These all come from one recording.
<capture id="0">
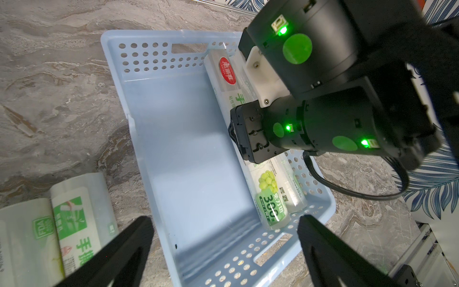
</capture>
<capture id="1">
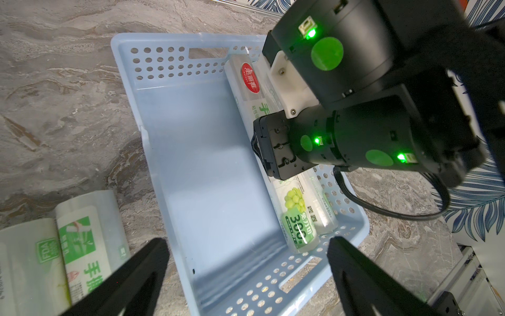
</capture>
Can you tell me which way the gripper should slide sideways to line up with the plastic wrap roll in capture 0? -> left
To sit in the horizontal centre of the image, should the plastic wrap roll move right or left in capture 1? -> right
